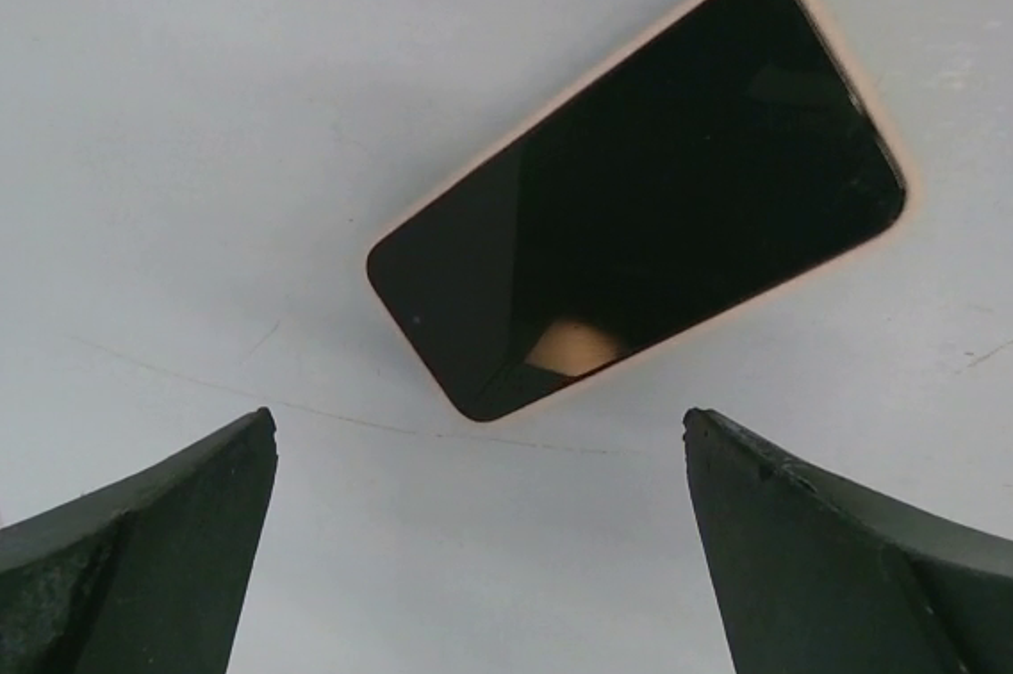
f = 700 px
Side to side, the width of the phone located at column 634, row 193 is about 7.0 cm.
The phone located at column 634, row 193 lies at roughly 18.6 cm from the camera.
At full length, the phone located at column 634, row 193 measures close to 14.5 cm.
